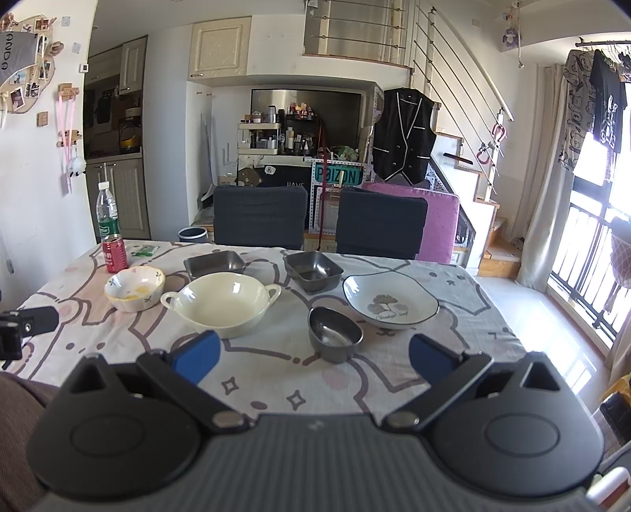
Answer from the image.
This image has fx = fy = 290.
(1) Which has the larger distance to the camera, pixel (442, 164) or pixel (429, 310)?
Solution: pixel (442, 164)
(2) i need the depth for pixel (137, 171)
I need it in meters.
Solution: 2.27 metres
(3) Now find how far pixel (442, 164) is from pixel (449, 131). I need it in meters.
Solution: 0.28 metres
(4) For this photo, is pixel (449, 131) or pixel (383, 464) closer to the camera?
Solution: pixel (383, 464)
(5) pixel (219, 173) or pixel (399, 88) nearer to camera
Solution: pixel (399, 88)
